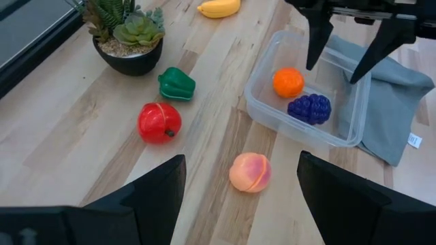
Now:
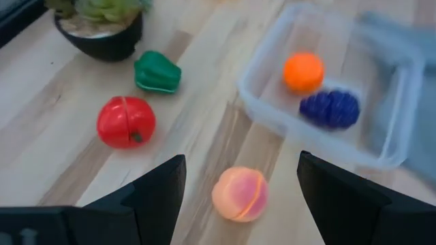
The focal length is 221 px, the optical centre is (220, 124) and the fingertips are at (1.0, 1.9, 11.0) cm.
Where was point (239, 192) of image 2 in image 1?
[251, 170]
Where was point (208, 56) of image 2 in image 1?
[213, 70]
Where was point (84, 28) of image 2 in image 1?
[119, 50]
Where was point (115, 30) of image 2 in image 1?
[145, 51]
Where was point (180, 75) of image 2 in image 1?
[195, 86]
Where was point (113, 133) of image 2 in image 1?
[150, 131]
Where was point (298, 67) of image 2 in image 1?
[284, 78]
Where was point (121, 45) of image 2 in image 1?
[146, 63]
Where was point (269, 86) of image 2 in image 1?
[264, 93]
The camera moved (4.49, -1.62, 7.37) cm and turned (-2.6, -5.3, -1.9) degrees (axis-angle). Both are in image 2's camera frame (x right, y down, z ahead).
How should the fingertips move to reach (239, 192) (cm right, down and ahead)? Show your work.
In image 1: (251, 170)
Lens distortion: small
With the camera's turn undone = (251, 170) rotated by (2.6, 5.3, 1.9) degrees = (270, 162)
Disparity in x = 270 − 239 = 31 px
Pixels from centre = 270 − 220 = 50 px
Depth = (focal length × move right − pixels from centre × move ahead) / disparity = (221 × 4.49 − 50 × 7.37) / 31 = (992.29 − 368.5) / 31 = 623.79 / 31 = 20.1 cm
Right of the camera = (x − centre x) × depth / focal length = (239 − 220) × 20.1 / 221 = 1.7 cm
Down from the camera = (y − centre y) × depth / focal length = (192 − 124) × 20.1 / 221 = 6.2 cm
Offset = (right, down, depth) − fingertips = (1.7, 6.2, 20.1) − (1.0, 1.9, 11.0) = (0.7, 4.3, 9.1) cm
Between the fingers? no
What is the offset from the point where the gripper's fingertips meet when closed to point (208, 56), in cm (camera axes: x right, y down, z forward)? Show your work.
In image 1: (213, 70)
Lens distortion: small
With the camera's turn undone = (213, 70) rotated by (2.6, 5.3, 1.9) degrees = (235, 59)
Disparity in x = 235 − 208 = 27 px
Pixels from centre = 235 − 220 = 15 px
Depth = (focal length × move right − pixels from centre × move ahead) / disparity = (221 × 4.49 − 15 × 7.37) / 27 = (992.29 − 110.55) / 27 = 881.74 / 27 = 32.7 cm
Right of the camera ≈ -1.7 cm
Down from the camera ≈ -10.2 cm
Offset = (right, down, depth) − fingertips = (-1.7, -10.2, 32.7) − (1.0, 1.9, 11.0) = (-2.7, -12.1, 21.7) cm
Between the fingers? no
